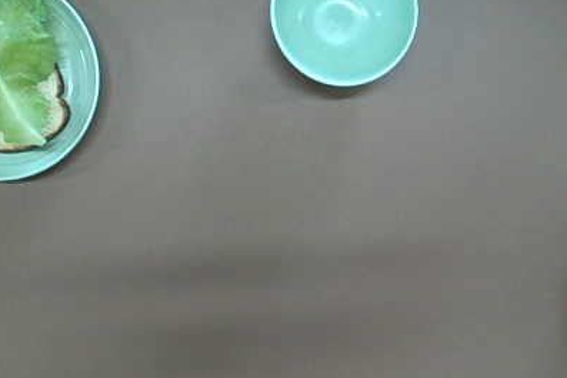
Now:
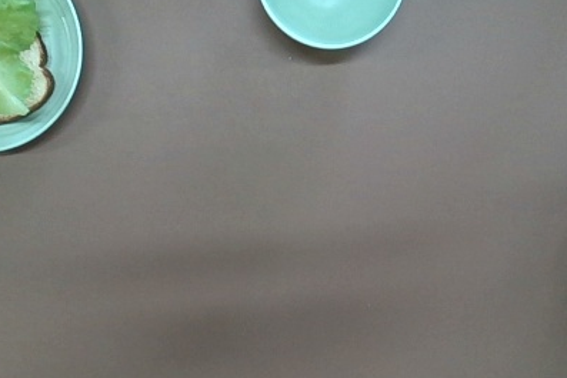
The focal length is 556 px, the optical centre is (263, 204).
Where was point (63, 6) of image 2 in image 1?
[81, 39]
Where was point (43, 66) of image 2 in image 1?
[60, 96]
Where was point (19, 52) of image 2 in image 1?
[37, 82]
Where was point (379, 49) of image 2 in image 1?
[388, 85]
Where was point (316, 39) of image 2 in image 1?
[327, 75]
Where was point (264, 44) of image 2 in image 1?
[277, 79]
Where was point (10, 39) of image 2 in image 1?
[29, 70]
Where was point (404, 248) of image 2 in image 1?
[411, 281]
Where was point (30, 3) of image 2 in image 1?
[50, 36]
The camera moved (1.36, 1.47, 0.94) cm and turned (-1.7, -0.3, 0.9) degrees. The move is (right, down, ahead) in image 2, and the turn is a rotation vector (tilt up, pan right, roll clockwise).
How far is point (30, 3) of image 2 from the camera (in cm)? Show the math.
Match in image 1: (50, 36)
Lens distortion: small
With the camera's turn undone = (50, 36) rotated by (1.7, 0.3, -0.9) degrees = (49, 22)
Shift in x = 49 - 30 = 19 px
Pixels from centre = 49 - 263 = -214 px
Depth = (focal length * move right - pixels from centre * move ahead) / shift = (556 * 1.36 - (-214) * 0.94) / 19 = (756.16 - (-201.16)) / 19 = 957.32 / 19 = 50.4 cm
